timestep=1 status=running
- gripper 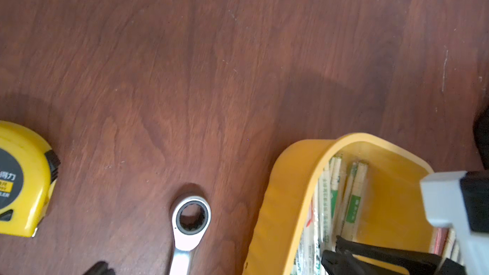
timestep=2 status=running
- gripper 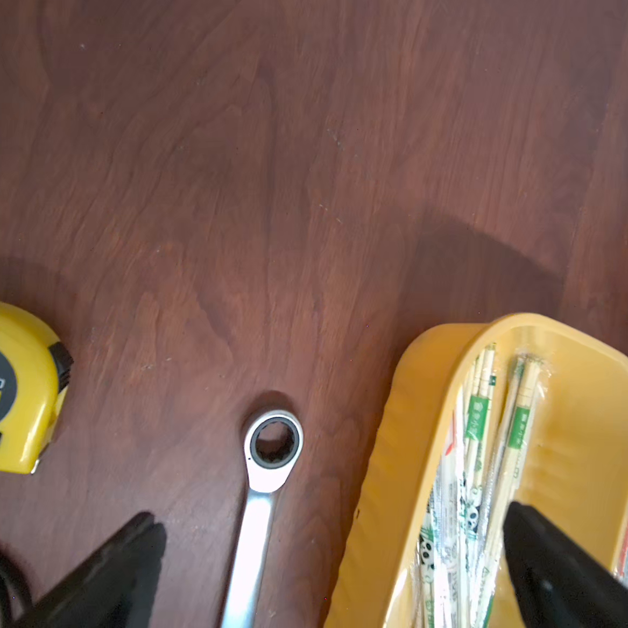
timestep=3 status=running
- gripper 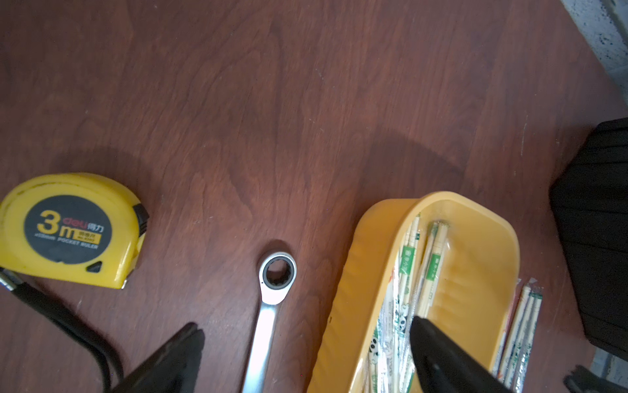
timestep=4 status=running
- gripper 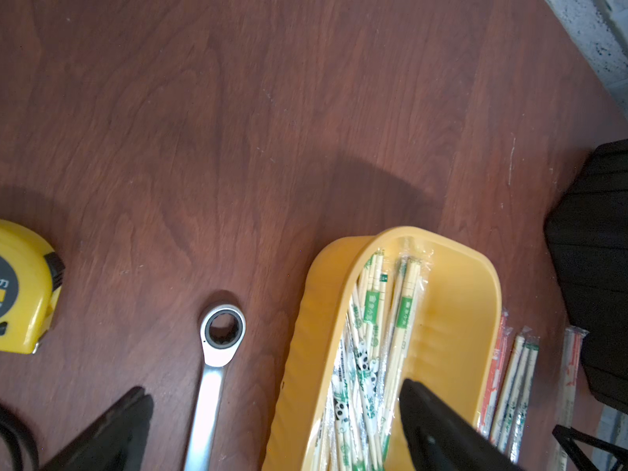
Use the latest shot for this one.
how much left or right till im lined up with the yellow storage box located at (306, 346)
right by 18 mm
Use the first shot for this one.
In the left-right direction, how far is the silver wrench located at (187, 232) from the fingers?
left by 33 mm
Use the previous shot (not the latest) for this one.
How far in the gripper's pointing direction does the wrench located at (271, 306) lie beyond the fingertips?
approximately 62 mm
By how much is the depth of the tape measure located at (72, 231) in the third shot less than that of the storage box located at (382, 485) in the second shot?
83 mm
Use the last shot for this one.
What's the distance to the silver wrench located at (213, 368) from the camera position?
approximately 183 mm
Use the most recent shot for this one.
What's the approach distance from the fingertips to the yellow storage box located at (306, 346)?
approximately 67 mm
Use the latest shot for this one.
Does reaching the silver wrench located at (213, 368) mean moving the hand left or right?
left
